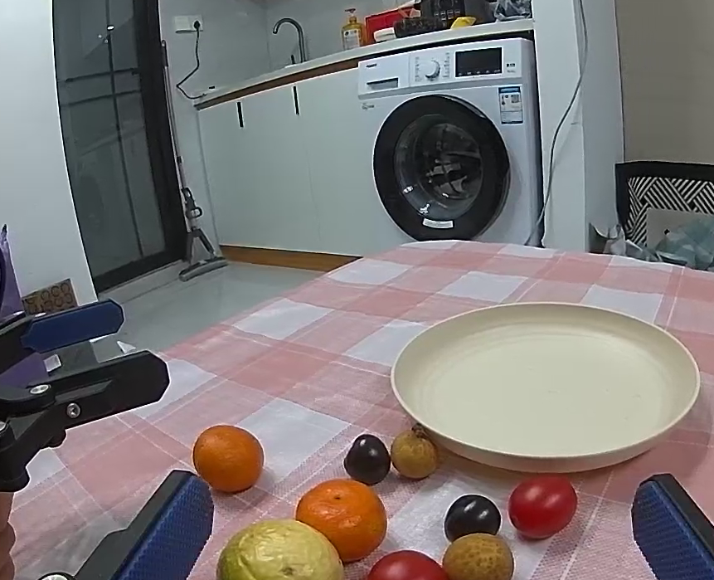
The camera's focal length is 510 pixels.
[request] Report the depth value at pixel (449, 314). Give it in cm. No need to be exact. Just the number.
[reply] 47
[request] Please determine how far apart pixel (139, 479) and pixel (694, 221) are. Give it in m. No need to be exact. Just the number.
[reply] 1.91
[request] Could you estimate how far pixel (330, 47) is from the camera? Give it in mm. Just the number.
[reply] 2463
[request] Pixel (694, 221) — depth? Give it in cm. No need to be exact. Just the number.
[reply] 156
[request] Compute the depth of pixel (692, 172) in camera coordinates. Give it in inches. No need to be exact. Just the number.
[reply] 59
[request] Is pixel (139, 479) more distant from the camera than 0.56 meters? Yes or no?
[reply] no
